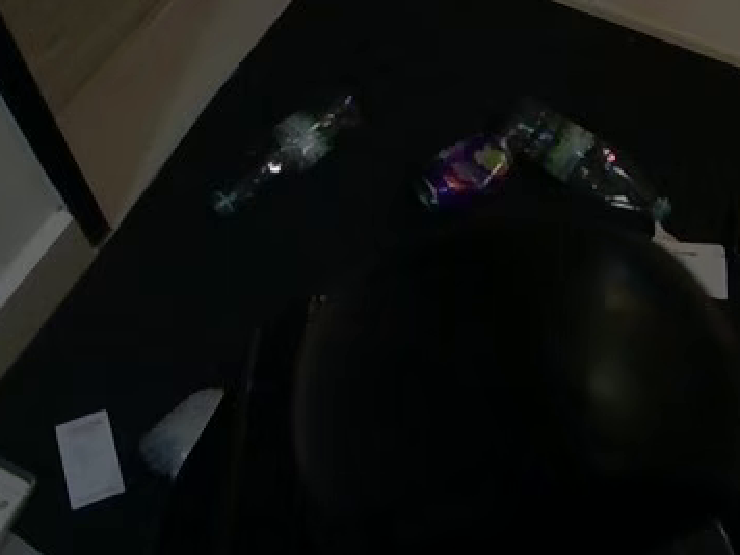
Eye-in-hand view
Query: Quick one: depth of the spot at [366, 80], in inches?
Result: The depth is 37.4in.
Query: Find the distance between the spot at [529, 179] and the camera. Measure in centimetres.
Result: Around 87.2cm.
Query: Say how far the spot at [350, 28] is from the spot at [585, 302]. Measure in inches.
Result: approx 38.5in
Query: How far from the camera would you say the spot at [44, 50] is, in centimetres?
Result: Around 98.2cm.
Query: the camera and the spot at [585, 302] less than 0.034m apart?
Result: nope
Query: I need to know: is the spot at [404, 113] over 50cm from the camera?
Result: yep
